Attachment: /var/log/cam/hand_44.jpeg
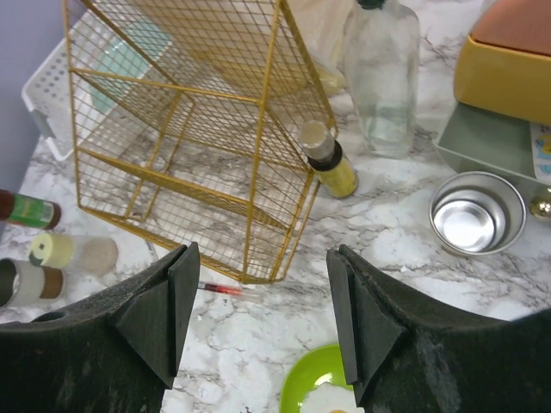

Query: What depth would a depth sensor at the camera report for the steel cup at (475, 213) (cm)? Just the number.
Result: 37.6
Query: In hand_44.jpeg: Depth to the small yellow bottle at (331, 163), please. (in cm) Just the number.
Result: 33.5
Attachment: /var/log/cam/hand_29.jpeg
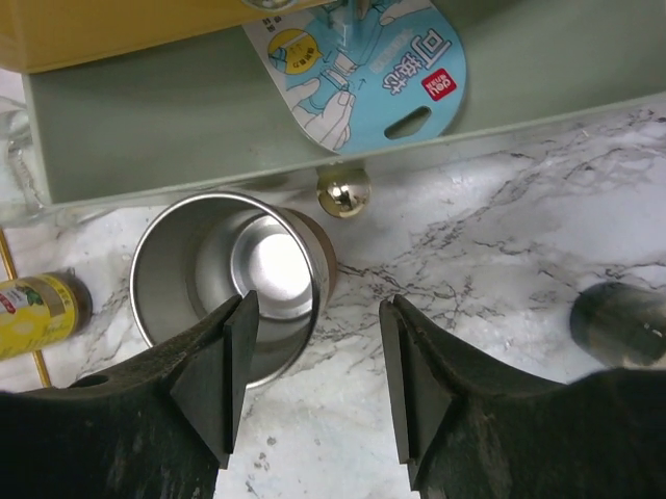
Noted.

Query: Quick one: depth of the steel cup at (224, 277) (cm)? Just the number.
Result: 23.3
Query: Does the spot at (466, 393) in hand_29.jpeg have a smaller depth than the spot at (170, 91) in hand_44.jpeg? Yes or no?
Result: Yes.
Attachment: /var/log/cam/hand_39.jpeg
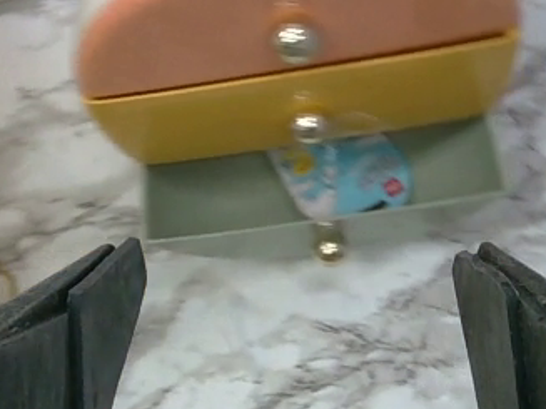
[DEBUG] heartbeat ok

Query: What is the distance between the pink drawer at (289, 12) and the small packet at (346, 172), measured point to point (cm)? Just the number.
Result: 17.9
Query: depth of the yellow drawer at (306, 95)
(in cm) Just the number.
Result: 33.9
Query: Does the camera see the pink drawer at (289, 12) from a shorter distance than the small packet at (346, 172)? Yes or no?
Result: Yes.
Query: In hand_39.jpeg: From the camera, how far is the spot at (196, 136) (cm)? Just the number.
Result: 37.2
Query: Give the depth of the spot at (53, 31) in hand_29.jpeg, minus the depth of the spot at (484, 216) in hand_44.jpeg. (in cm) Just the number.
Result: -25.1
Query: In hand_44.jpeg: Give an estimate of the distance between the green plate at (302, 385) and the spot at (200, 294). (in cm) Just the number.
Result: 18.2
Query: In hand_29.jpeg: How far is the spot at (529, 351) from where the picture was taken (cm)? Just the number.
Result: 22.2
